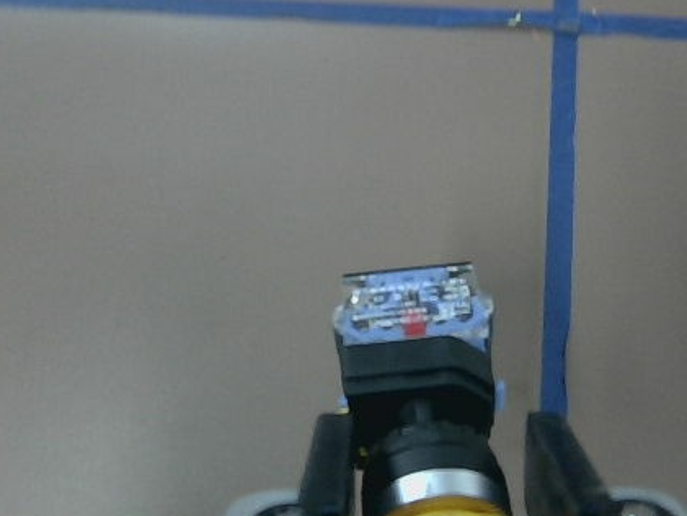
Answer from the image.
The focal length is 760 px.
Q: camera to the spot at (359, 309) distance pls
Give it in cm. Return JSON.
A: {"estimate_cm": 17.8}
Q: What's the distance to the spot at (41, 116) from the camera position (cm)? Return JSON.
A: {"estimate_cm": 29.0}
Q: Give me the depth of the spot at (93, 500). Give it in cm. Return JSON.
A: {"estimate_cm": 26.8}
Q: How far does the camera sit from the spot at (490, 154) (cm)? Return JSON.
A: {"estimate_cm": 28.3}
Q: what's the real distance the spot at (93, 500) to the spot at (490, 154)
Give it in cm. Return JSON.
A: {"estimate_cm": 18.8}
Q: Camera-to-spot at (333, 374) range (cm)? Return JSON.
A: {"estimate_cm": 27.2}
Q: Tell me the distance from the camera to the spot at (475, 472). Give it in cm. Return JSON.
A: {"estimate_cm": 14.0}
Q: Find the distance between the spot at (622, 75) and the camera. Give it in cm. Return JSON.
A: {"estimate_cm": 28.7}
